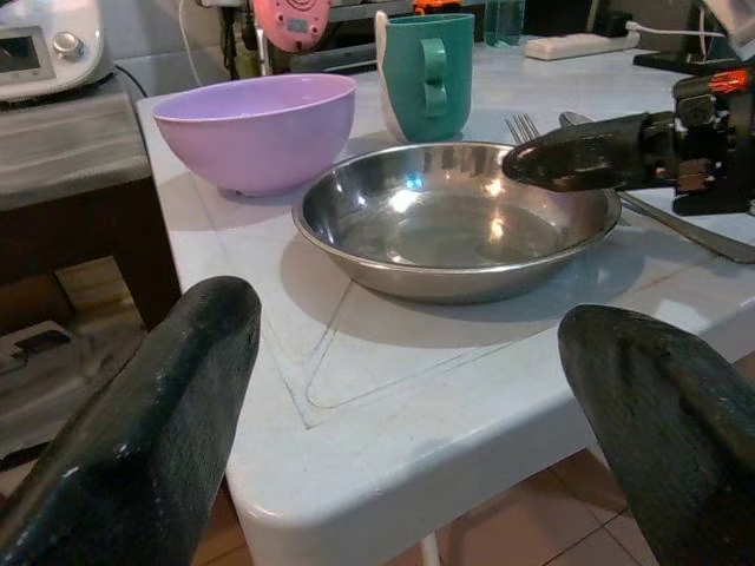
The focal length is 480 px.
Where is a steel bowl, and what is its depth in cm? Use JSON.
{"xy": [426, 223], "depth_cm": 27.8}
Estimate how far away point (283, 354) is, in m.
0.20
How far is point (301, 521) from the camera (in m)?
0.14
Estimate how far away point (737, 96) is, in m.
0.18
